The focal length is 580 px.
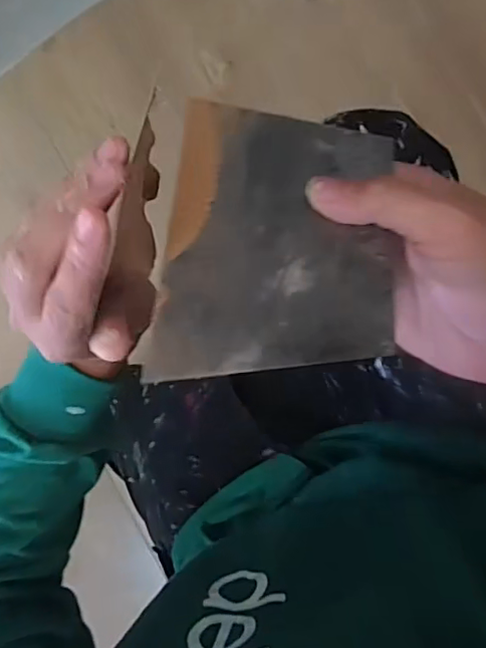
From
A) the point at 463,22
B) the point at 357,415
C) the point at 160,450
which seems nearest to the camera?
the point at 357,415

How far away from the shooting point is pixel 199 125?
27.9 cm

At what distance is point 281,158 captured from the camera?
0.271 meters

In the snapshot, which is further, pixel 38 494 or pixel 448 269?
pixel 38 494

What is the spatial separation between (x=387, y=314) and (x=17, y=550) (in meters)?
0.305

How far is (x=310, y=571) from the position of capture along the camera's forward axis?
45.7cm

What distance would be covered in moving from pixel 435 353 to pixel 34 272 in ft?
0.604

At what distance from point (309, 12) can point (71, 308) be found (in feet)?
2.797

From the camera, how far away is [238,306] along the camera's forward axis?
24.0 centimetres

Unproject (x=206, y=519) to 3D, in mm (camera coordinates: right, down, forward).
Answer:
(-40, 216, 636)

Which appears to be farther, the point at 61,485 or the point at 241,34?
the point at 241,34

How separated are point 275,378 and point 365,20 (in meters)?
0.629

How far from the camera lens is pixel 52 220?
24.1 centimetres

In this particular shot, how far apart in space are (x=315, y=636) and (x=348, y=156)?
295mm

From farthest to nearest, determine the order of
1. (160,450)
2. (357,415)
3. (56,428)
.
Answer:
(160,450), (357,415), (56,428)

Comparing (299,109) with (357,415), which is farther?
(299,109)

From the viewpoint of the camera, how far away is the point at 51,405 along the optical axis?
373 millimetres

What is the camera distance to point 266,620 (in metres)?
0.419

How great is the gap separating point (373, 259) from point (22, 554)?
311mm

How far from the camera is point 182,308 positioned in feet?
0.792

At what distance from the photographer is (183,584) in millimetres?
491

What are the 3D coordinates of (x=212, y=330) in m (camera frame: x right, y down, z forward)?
(-0.012, 0.003, 0.237)

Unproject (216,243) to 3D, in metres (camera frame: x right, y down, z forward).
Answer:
(-0.011, -0.035, 0.253)
